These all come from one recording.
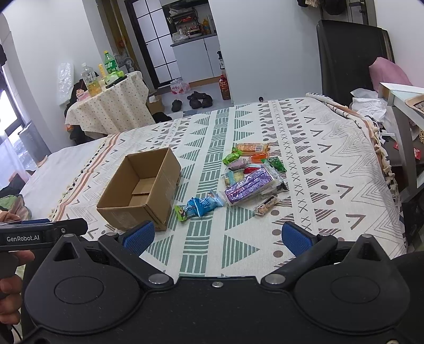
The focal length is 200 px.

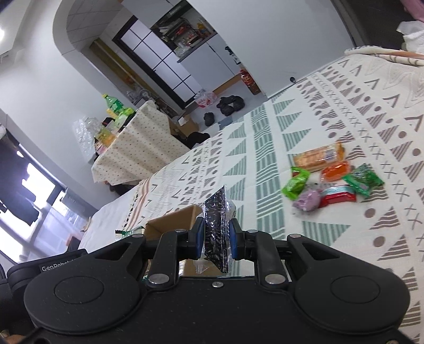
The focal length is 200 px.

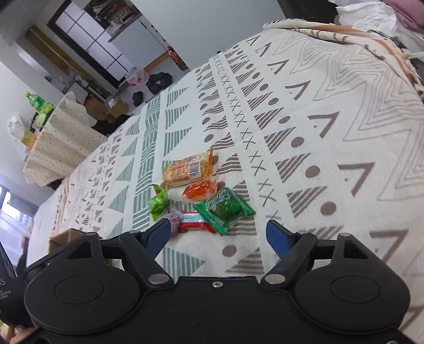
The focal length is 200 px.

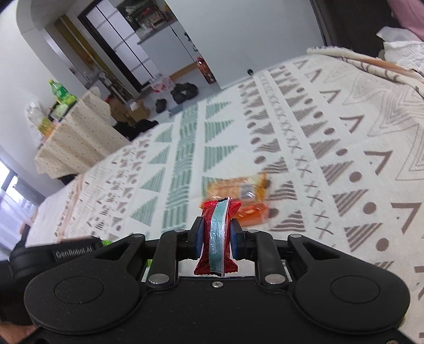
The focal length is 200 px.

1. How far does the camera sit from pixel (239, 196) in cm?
Roughly 26.5 centimeters
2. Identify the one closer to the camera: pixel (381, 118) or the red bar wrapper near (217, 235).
The red bar wrapper near (217, 235)
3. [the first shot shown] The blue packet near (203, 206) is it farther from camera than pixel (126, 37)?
No
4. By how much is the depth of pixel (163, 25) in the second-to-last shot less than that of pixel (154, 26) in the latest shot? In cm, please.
95.4 centimeters
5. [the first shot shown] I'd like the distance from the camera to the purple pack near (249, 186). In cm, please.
Roughly 41.8 centimeters
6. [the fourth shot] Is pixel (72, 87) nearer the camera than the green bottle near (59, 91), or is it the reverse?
The green bottle near (59, 91)
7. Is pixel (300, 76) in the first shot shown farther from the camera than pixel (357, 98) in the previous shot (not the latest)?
Yes
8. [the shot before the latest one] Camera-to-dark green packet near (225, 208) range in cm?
Roughly 21.8 centimeters
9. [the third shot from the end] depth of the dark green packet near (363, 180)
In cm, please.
Roughly 22.1 centimeters
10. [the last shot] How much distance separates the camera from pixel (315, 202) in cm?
Roughly 22.4 centimeters
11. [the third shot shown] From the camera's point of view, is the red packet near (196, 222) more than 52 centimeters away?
No
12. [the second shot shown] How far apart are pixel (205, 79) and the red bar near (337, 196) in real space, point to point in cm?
Roughly 276.0 centimeters
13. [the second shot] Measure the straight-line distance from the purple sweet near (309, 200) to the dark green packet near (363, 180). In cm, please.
Roughly 8.9 centimeters
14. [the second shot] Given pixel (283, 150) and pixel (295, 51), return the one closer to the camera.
Pixel (283, 150)
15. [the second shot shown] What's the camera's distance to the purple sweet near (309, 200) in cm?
Roughly 27.0 centimeters
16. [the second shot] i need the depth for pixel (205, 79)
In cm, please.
Roughly 261.8 centimeters
